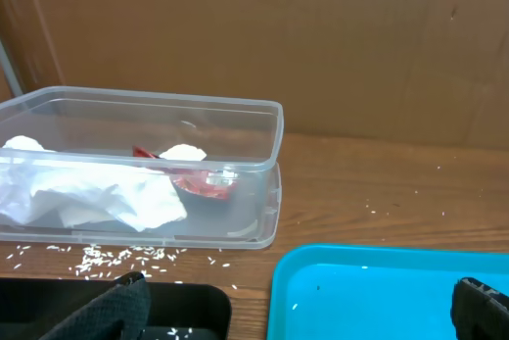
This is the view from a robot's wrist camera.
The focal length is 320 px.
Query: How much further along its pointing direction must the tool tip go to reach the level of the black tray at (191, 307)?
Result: 105 mm ahead.
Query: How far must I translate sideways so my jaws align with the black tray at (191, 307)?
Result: 86 mm to the left.
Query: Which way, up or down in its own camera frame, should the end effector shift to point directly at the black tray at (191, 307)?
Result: The answer is down.
